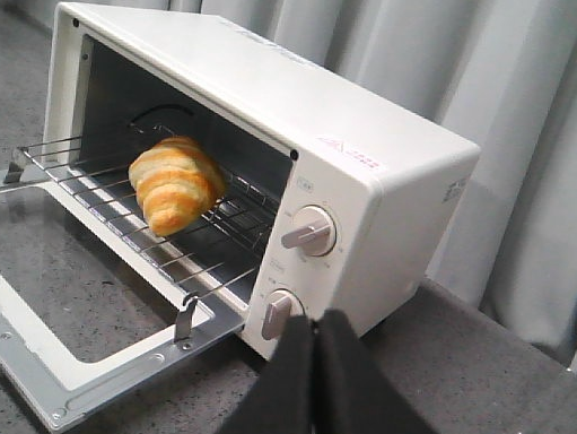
Input: Which one is more in the foreground, the spot at pixel <350, 291> or the spot at pixel <475, 332>?
a. the spot at pixel <350, 291>
b. the spot at pixel <475, 332>
Output: a. the spot at pixel <350, 291>
Input: How much distance separates the camera from the spot at pixel <489, 231>?
a. 0.64 meters
b. 0.39 meters
Output: a. 0.64 meters
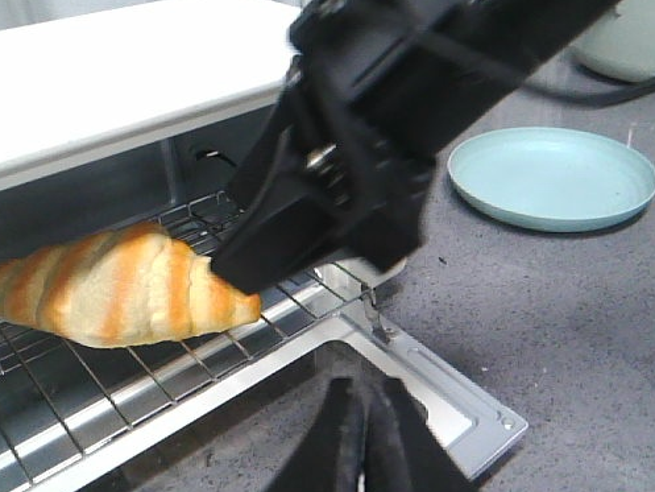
Input: Which one is more in the foreground, the spot at pixel <272, 454> or the spot at pixel <506, 256>?
a. the spot at pixel <506, 256>
b. the spot at pixel <272, 454>
Output: b. the spot at pixel <272, 454>
Input: How much distance separates the camera from the spot at pixel <446, 304>?
a. 0.49 meters
b. 1.04 meters
Output: a. 0.49 meters
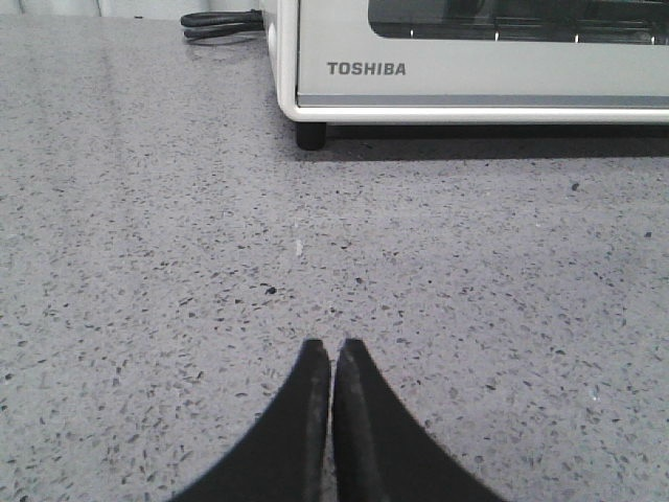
Input: Which one is more in the foreground, the spot at pixel <68, 361> or the spot at pixel <301, 358>?
a. the spot at pixel <68, 361>
b. the spot at pixel <301, 358>
Output: b. the spot at pixel <301, 358>
Input: How much distance separates the camera from the spot at pixel <350, 139>?
a. 1.35 meters
b. 0.30 meters
c. 0.64 meters
Output: b. 0.30 meters
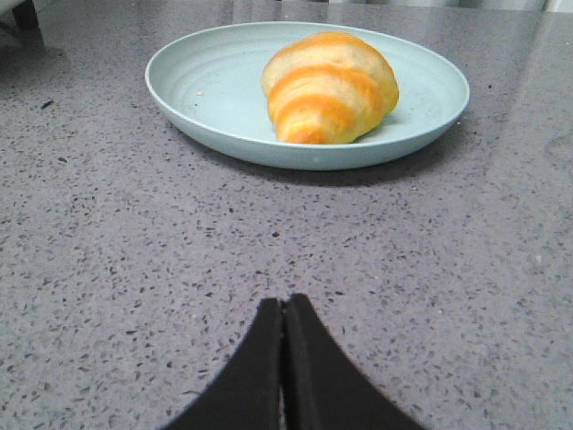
Input: Which one is more in the foreground, the spot at pixel <277, 74> or the spot at pixel <246, 357>?
a. the spot at pixel <246, 357>
b. the spot at pixel <277, 74>
Output: a. the spot at pixel <246, 357>
Input: How much distance separates the camera from the spot at pixel <354, 47>?
a. 0.26 meters
b. 0.46 meters
c. 0.15 meters
Output: a. 0.26 meters
